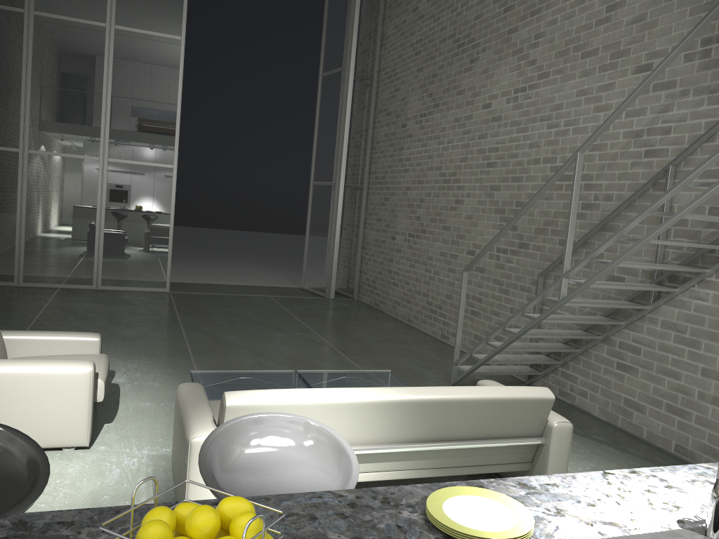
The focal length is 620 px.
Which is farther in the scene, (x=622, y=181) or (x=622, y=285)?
(x=622, y=181)

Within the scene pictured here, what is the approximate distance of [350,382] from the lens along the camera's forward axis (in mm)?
4826

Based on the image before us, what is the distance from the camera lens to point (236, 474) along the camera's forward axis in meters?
1.79

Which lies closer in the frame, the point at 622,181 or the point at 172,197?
the point at 622,181

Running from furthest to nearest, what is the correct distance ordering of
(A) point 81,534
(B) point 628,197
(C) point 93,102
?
(C) point 93,102 → (B) point 628,197 → (A) point 81,534

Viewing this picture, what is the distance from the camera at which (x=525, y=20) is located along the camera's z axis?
6722mm

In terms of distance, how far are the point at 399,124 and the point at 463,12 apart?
85.0 inches

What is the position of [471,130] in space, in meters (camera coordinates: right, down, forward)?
(1.38, -1.71, 7.69)

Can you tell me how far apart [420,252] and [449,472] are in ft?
18.5

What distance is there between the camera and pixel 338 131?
10787 millimetres

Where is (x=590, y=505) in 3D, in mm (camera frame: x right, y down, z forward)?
(522, 533, 1405)

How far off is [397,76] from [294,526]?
9.56m

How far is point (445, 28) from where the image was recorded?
8.50 metres

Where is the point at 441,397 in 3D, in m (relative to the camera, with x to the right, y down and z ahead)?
(0.42, 0.65, 3.17)

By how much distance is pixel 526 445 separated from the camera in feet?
11.5

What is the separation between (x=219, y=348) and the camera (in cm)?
663

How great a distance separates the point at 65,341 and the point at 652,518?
4.04m

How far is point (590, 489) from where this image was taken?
1.49 metres

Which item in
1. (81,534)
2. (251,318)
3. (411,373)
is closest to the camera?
(81,534)

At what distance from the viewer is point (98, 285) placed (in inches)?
381

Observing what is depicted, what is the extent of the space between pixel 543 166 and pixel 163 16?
21.3ft

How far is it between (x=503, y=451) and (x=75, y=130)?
832 centimetres

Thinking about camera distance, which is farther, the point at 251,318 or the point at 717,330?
the point at 251,318
